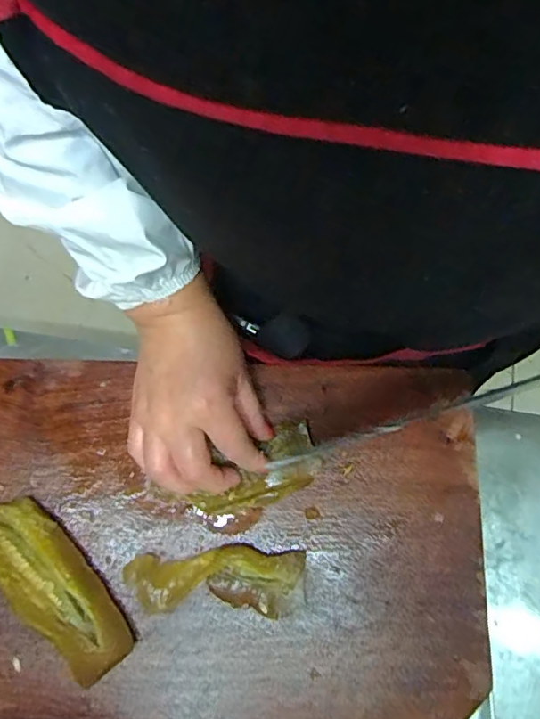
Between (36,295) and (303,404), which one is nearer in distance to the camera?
(303,404)

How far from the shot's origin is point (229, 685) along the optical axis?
1.235ft

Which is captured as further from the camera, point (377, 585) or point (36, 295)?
point (36, 295)

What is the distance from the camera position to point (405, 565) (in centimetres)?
39.8

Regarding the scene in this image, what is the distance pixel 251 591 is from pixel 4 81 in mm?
345

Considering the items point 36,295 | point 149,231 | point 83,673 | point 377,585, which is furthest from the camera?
point 36,295

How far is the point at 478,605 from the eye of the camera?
1.280ft

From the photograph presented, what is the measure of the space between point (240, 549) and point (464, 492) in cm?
17.1

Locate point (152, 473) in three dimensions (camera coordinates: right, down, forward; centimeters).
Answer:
(-7.9, 7.7, 36.8)

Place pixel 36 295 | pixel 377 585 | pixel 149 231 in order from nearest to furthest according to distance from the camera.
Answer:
pixel 149 231, pixel 377 585, pixel 36 295

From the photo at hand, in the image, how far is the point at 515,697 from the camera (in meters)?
0.403

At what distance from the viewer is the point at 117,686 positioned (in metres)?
0.373

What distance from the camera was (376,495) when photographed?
16.02 inches

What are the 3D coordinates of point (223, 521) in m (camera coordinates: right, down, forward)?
(-0.034, 0.118, 0.396)

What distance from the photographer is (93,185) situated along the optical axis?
0.984 feet

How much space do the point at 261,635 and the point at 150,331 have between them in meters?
0.227

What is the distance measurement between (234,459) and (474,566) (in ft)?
0.630

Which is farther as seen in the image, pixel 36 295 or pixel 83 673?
pixel 36 295

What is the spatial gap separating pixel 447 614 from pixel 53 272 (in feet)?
4.052

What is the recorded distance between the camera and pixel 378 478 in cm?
40.9

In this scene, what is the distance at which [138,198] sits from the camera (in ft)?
0.993

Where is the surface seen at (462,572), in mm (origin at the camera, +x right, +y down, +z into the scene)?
(139, 154, 395)
